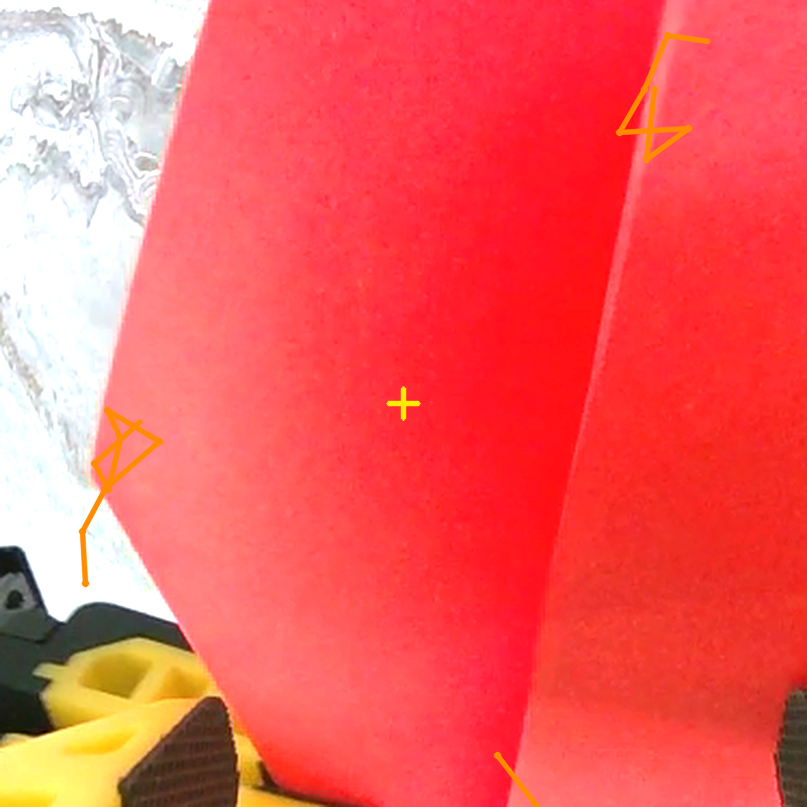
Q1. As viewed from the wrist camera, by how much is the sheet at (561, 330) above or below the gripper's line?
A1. 0.037 m up

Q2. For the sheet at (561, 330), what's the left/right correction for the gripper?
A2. 0.007 m to the right

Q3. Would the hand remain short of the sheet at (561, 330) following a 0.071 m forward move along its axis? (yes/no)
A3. No

